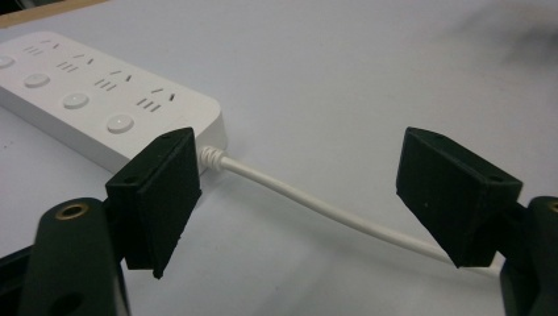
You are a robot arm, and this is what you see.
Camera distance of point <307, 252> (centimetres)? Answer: Maybe 16.0 cm.
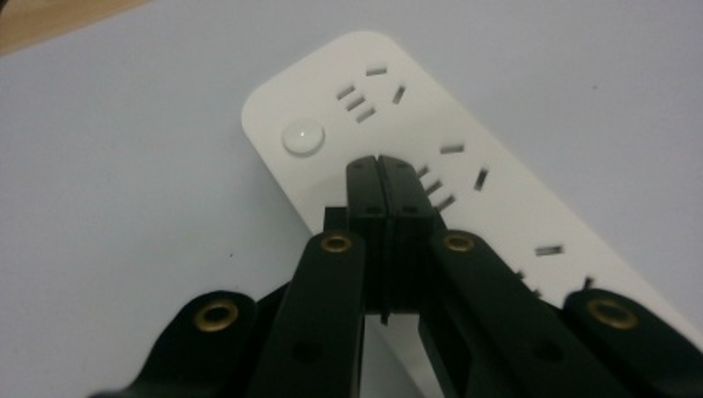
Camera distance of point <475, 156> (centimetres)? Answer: Maybe 11.7 cm.
